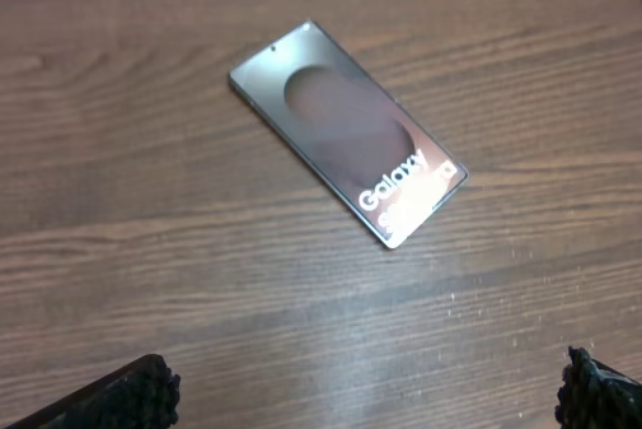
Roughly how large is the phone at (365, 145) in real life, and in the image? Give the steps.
True size ≈ 16.1 cm
Edges: (269, 46), (431, 213)
Apparent size = √((431 − 269)² + (213 − 46)²) = 233 px
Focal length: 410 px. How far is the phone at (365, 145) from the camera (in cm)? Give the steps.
Distance = focal length × true size / apparent size = 410 × 16.1 / 233 = 28.3 cm
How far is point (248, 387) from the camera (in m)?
0.23
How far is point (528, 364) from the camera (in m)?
0.26
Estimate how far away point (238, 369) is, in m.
0.23
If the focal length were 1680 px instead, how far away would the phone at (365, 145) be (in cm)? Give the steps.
Distance = focal length × true size / apparent size = 1680 × 16.1 / 233 = 116.1 cm
